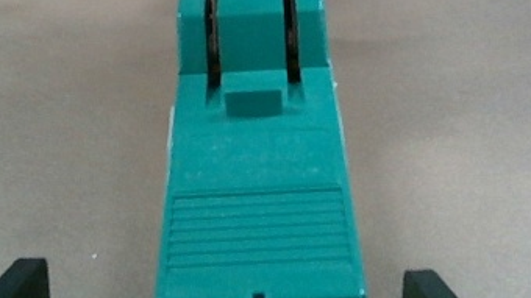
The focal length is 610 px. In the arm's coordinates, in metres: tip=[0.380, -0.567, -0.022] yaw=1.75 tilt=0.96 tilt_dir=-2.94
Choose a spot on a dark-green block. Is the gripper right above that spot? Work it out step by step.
Dark-green block: at (258, 203)
Spot straight below the gripper: (229, 296)
Gap right in the image ≈ 0.011 m
Gap up in the image ≈ -0.001 m
Image right, in the arm's axes = (cos(yaw), sin(yaw)) = (cos(1.75), sin(1.75)) = (-0.178, 0.984)
Image up, in the arm's axes = (-sin(yaw), cos(yaw)) = (-0.984, -0.178)
Move = gap right · image right + gap up · image up = 0.011 · (-0.178, 0.984) + (-0.001) · (-0.984, -0.178) = (-0.001, 0.011) m
Goal = tip + move = (0.380, -0.567) + (-0.001, 0.011) = (0.379, -0.556) m
Length of the move = √((-0.001)² + 0.011²) = 0.011 m
Lined up (within 0.02 m)? 0.011 < 0.02, so yes
